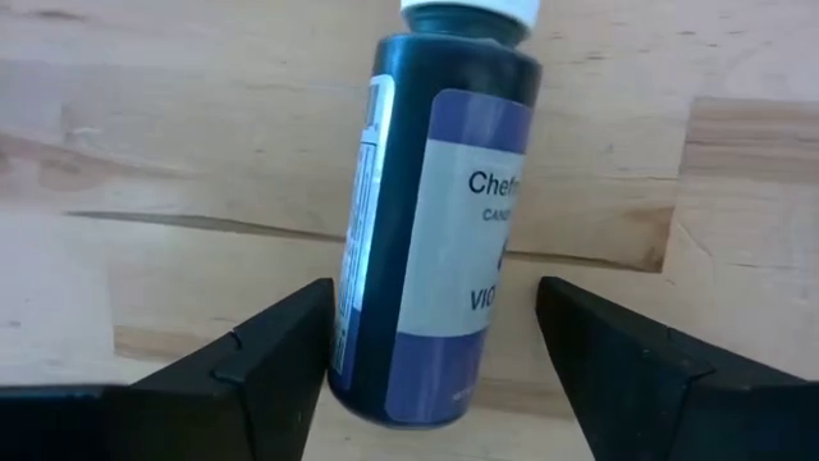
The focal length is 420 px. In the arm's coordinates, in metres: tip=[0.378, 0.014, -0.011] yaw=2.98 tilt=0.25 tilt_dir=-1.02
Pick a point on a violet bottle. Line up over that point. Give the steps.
Violet bottle: at (435, 243)
Spot straight below the gripper: (446, 297)
Error right in the picture ≈ 0.001 m
Error up in the picture ≈ 0.021 m
Picture right, in the arm's axes = (cos(yaw), sin(yaw)) = (cos(2.98), sin(2.98)) = (-0.987, 0.161)
Picture up, in the arm's axes = (-sin(yaw), cos(yaw)) = (-0.161, -0.987)
Move = error right · picture right + error up · picture up = 0.001 · (-0.987, 0.161) + 0.021 · (-0.161, -0.987) = (-0.004, -0.021) m
New position = tip + move = (0.378, 0.014) + (-0.004, -0.021) = (0.374, -0.007) m
Distance to move = √((-0.004)² + (-0.021)²) = 0.021 m
Lined up before the move (within 0.02 m)? 0.021 ≥ 0.02, so no
